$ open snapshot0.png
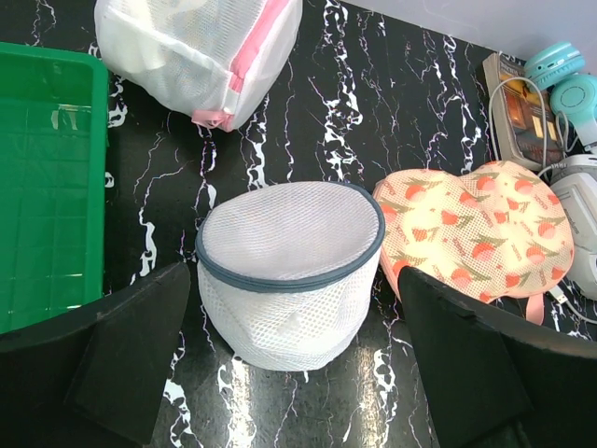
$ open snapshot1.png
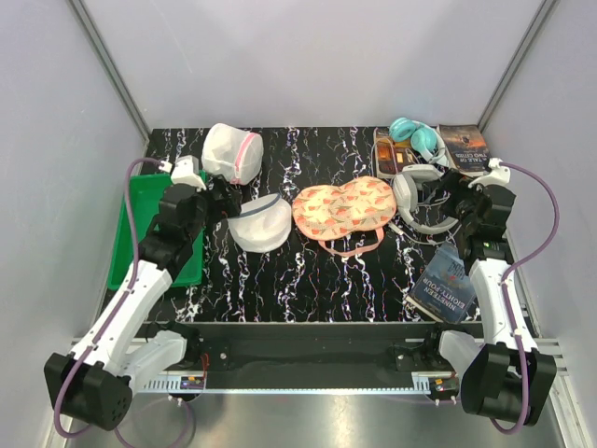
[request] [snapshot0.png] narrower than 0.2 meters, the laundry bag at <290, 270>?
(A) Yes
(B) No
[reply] A
